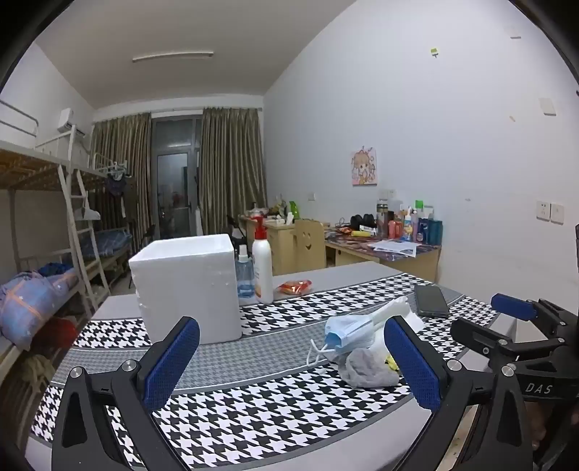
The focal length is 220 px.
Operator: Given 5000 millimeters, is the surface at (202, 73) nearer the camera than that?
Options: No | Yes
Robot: Yes
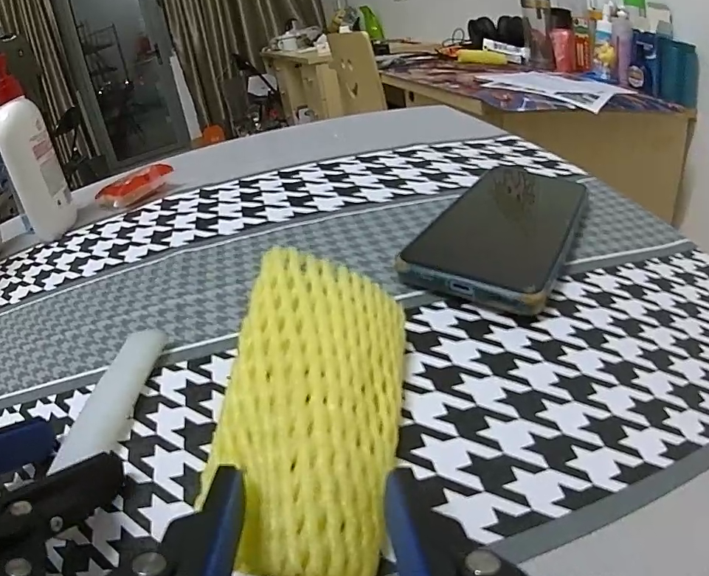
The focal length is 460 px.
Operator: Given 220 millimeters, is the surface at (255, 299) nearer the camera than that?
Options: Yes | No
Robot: Yes
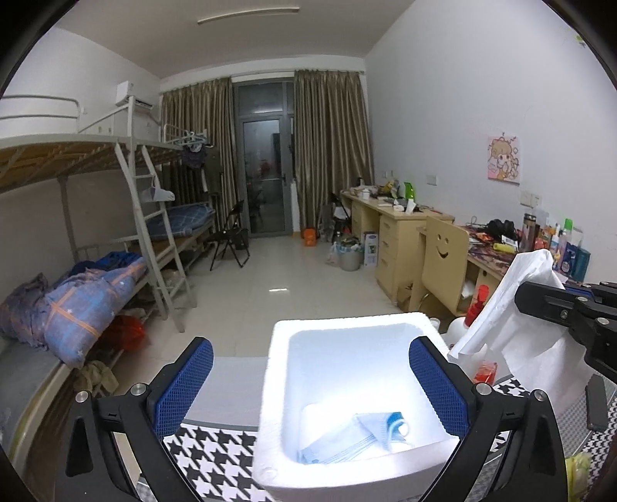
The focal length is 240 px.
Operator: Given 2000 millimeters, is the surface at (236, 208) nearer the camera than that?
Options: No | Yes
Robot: No
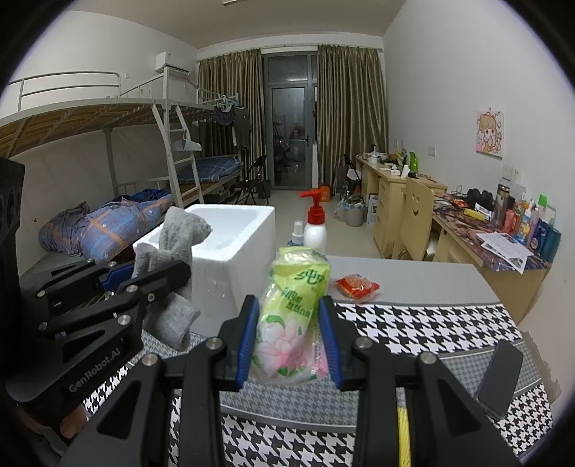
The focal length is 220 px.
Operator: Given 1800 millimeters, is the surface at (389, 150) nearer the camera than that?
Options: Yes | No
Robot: No
